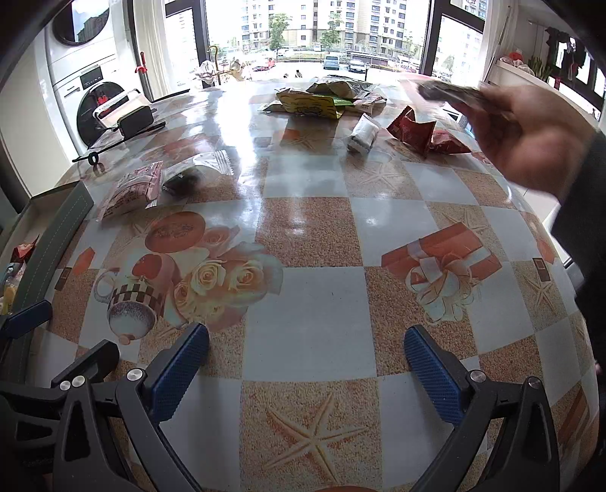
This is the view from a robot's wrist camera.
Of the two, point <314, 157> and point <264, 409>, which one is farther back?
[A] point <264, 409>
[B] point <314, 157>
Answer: B
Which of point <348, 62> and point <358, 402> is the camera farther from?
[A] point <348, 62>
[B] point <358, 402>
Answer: A
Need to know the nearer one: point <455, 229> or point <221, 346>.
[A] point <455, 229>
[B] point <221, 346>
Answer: B
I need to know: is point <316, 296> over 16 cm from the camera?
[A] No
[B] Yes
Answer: A
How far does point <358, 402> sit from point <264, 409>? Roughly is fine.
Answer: 4 cm
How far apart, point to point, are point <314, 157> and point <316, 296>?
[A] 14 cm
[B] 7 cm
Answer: A
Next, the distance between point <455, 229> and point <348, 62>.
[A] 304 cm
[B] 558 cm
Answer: A
